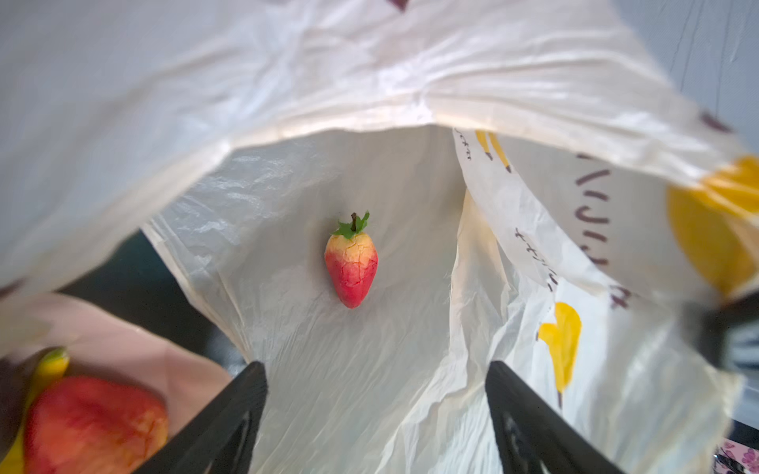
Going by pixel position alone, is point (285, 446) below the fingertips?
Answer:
yes
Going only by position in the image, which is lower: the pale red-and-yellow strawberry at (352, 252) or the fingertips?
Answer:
the fingertips
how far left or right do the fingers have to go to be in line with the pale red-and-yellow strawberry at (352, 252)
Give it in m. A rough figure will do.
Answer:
0.02 to the left
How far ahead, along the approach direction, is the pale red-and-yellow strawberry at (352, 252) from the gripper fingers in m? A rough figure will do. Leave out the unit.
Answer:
0.14
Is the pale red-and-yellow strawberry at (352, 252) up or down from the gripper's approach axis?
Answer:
down
